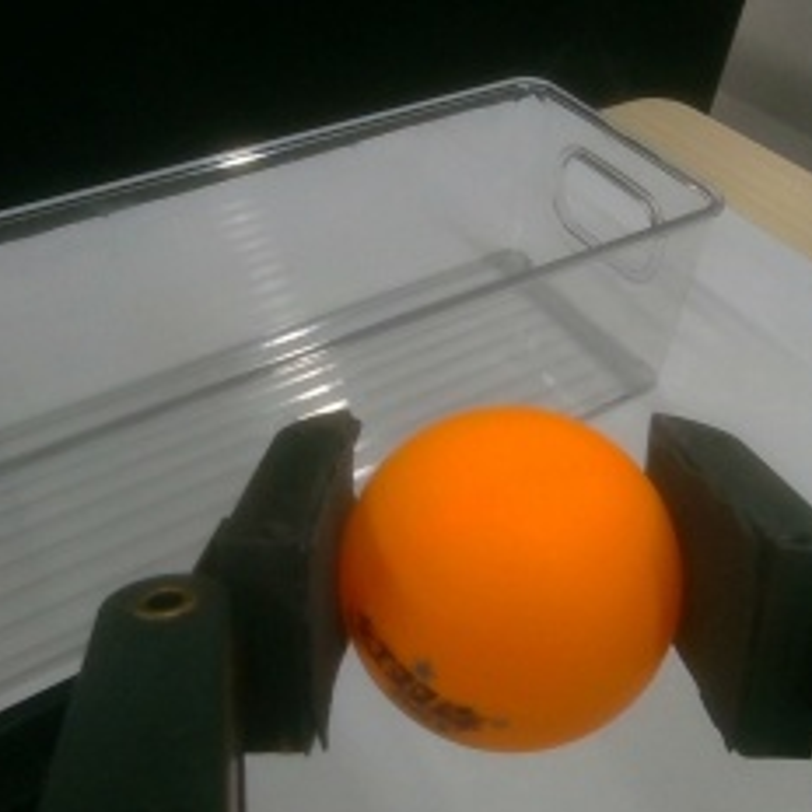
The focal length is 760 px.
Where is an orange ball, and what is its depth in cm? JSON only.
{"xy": [509, 575], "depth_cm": 7.5}
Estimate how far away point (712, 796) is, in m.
0.18
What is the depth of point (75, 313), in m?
0.24
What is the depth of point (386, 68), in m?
1.12
